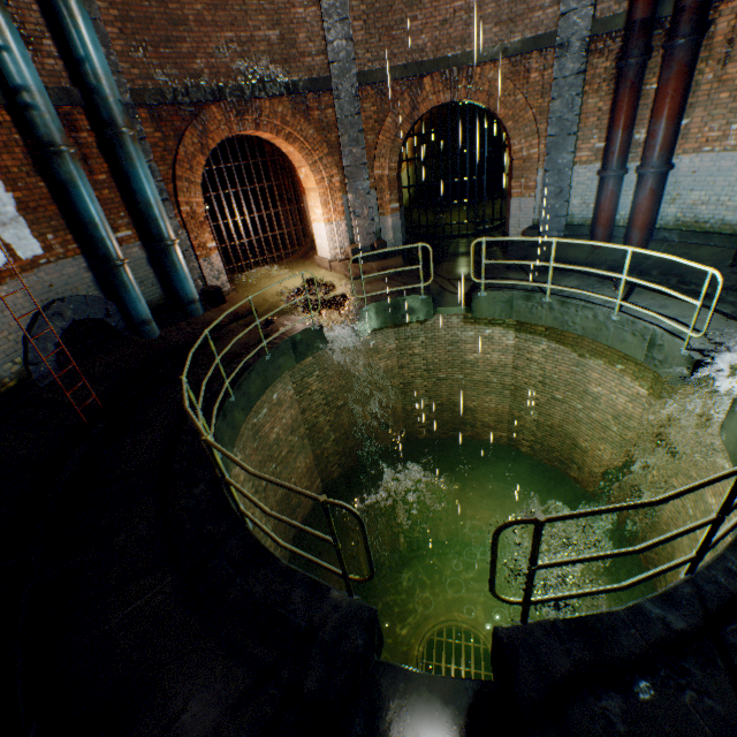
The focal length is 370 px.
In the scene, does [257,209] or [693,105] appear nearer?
[693,105]

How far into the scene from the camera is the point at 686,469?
249 inches

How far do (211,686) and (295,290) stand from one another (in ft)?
32.5

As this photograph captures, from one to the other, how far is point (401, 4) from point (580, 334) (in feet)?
29.5

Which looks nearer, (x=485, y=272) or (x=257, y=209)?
(x=485, y=272)

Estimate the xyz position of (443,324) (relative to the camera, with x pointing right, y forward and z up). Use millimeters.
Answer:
(2016, 9852, 1185)

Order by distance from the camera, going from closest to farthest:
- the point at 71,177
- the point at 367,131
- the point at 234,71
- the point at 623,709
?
the point at 623,709, the point at 71,177, the point at 234,71, the point at 367,131

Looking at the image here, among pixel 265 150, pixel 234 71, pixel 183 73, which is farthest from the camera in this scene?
pixel 265 150

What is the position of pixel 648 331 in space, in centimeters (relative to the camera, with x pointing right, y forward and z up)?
(487, 640, 65)

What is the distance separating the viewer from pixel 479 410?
1097cm

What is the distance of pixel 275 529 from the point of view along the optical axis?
841cm

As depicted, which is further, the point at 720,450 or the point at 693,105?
the point at 693,105

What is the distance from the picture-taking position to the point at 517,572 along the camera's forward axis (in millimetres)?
13227

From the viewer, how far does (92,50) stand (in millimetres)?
6582

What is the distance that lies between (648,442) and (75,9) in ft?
42.7

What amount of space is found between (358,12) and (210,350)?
8.96 meters

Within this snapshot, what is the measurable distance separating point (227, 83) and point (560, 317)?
31.0ft

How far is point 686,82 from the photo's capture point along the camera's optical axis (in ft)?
23.5

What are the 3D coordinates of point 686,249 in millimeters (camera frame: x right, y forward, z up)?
(7108, 8227, 2661)

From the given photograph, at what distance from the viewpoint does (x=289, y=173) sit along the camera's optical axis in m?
13.0

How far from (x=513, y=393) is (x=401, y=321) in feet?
12.3

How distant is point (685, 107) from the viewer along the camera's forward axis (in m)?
7.63

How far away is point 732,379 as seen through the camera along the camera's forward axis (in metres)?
5.55
